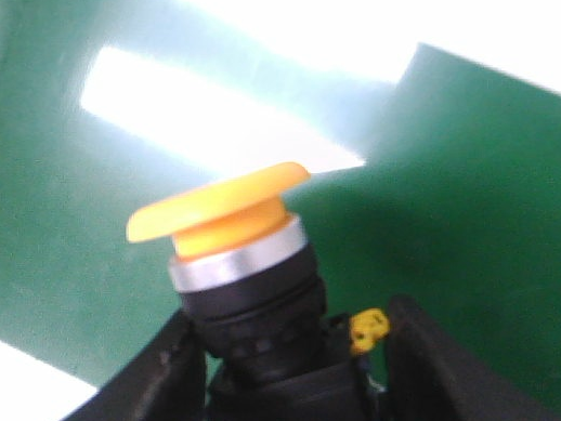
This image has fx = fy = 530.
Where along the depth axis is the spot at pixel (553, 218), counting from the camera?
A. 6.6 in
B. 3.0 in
A
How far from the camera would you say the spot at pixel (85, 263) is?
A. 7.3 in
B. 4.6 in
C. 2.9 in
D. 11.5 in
A
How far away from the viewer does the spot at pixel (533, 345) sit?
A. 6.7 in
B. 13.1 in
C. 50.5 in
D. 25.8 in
A
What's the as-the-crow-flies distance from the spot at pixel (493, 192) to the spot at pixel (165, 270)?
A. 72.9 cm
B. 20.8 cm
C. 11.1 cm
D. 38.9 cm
C
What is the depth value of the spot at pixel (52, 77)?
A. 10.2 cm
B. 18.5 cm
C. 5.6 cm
B
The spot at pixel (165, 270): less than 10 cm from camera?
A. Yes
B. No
B
